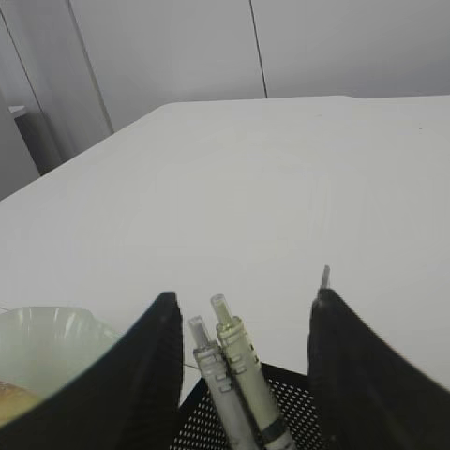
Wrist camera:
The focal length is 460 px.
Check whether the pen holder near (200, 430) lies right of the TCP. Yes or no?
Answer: No.
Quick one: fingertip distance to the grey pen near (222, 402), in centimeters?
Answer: 7.2
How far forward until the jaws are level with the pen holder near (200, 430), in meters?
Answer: 0.036
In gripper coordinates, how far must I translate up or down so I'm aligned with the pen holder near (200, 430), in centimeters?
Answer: down by 8.9
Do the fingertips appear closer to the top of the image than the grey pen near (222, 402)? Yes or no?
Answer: Yes.
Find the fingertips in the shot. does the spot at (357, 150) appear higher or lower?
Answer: Higher.
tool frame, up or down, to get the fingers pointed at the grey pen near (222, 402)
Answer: down
